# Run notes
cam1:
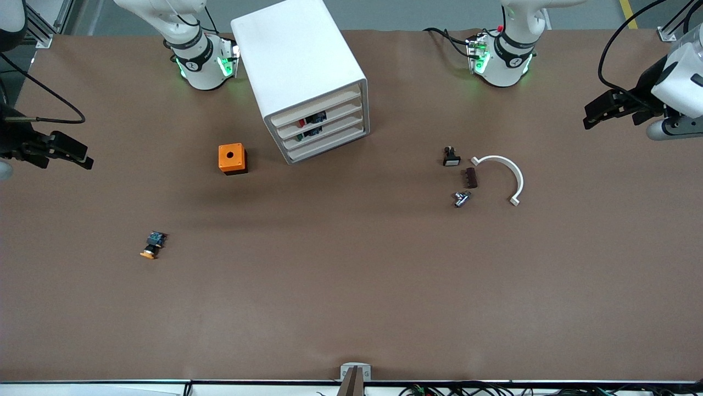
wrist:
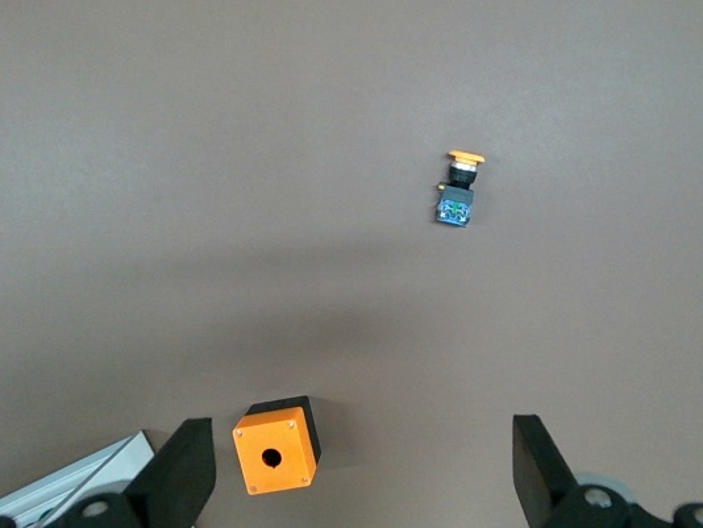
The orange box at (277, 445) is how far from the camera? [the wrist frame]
About 21.6 inches.
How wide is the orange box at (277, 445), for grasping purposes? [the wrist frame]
About 3.4 inches.
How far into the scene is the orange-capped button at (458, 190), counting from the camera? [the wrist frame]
About 21.0 inches.
